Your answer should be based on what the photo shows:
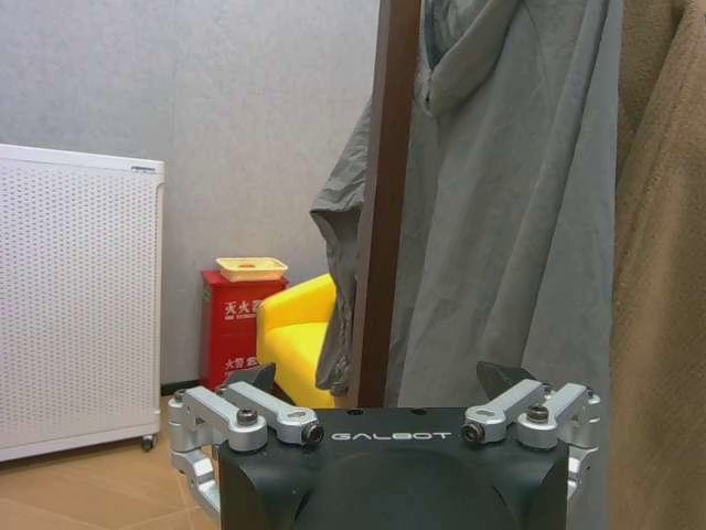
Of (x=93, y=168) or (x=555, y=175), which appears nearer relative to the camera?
(x=555, y=175)

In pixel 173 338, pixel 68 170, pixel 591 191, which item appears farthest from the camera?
pixel 173 338

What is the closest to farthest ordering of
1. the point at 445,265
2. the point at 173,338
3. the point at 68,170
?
the point at 445,265, the point at 68,170, the point at 173,338

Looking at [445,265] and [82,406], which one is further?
[82,406]

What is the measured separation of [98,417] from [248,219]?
0.847 metres

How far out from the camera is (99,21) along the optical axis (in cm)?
133.2

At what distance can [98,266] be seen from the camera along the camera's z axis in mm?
1192

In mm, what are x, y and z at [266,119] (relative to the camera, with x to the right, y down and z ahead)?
(-344, -586, 1681)

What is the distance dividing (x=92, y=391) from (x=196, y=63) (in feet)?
3.666

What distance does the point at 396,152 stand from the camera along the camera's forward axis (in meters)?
0.391

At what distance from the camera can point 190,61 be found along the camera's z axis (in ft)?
4.866

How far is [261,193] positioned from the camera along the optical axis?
1728 millimetres

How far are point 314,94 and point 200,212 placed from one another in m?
0.663

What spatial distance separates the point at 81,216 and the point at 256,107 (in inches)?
30.61

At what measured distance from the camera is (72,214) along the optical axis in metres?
1.133

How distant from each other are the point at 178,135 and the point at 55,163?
491 mm

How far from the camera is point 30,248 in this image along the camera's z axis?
1.103 metres

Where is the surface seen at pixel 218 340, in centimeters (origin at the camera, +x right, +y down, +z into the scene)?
(-47.8, 24.3, 152.5)

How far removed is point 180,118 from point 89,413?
99.5 cm

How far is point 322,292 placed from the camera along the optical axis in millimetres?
1391

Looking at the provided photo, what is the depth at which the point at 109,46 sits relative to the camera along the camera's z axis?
135.6 centimetres

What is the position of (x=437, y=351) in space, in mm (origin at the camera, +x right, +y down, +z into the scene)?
(70, 69, 371)

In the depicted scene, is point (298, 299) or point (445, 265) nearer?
point (445, 265)
